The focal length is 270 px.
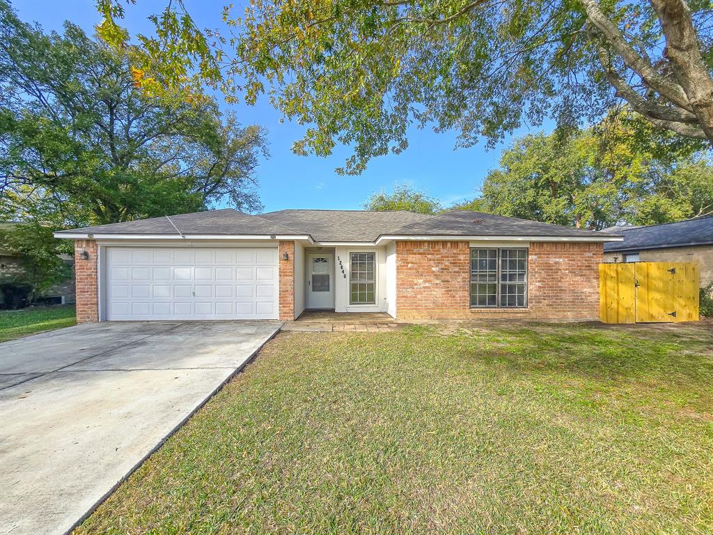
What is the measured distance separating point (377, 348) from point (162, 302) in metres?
6.85

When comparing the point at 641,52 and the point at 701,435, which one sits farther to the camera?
the point at 641,52

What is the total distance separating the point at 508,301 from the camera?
28.2ft

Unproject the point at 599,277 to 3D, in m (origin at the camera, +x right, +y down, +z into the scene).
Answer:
(7.56, 0.31, 8.41)

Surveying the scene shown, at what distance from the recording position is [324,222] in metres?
11.8

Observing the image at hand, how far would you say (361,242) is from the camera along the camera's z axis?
371 inches

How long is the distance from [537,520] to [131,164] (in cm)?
2153

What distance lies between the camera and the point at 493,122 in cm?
784

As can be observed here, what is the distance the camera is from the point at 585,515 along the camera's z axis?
6.01 feet

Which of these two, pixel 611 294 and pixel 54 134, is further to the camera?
pixel 54 134

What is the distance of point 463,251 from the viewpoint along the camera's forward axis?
830 centimetres

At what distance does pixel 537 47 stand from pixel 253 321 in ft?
34.5

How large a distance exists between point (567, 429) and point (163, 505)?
362 cm

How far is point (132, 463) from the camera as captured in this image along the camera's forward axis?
2250 mm

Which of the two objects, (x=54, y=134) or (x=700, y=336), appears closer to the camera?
(x=700, y=336)

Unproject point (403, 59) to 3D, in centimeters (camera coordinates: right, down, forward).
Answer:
(109, -484, 630)

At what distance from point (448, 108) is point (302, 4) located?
4.42 metres

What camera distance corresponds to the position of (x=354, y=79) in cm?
549

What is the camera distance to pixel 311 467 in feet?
7.39

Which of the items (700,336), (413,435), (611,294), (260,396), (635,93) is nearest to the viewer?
(413,435)

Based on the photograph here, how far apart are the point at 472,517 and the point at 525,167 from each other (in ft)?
78.1

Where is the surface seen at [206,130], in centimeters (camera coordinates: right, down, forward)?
(-860, -784, 1552)

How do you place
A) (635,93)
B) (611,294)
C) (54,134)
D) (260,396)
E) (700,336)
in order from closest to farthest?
1. (260,396)
2. (635,93)
3. (700,336)
4. (611,294)
5. (54,134)
